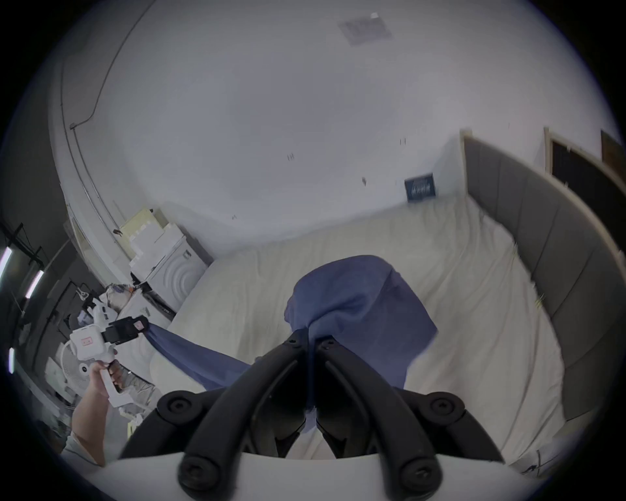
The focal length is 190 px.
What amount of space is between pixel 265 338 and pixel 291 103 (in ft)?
3.692

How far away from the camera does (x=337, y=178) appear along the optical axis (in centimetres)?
100.9

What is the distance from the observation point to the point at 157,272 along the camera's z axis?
113.9 cm

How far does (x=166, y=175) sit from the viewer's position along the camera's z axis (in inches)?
46.90

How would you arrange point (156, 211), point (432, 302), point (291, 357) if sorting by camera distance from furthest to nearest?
point (156, 211)
point (432, 302)
point (291, 357)

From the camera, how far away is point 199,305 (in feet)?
3.527

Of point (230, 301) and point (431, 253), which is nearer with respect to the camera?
point (431, 253)

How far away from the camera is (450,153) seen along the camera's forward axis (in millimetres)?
738

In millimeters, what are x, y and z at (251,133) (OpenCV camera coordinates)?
(-360, -689, 911)

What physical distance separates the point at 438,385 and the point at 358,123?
109.6 centimetres

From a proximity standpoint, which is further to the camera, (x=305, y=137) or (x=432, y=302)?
(x=305, y=137)

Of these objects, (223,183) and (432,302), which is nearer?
(432,302)

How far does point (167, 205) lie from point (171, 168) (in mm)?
458

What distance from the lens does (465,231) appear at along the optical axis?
581mm

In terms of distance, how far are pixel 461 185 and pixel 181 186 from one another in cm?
203.4

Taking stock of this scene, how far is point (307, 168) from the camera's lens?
3.294 feet

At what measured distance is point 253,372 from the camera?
6.4 cm

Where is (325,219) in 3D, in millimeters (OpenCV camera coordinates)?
(84, -204, 1200)

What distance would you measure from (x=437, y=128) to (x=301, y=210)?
969mm

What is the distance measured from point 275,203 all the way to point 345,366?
3.992 feet

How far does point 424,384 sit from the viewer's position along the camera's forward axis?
326 mm

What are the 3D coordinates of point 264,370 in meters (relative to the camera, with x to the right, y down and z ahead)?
(-0.020, 0.050, 0.066)

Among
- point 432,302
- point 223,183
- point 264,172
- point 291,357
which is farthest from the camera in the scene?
point 223,183
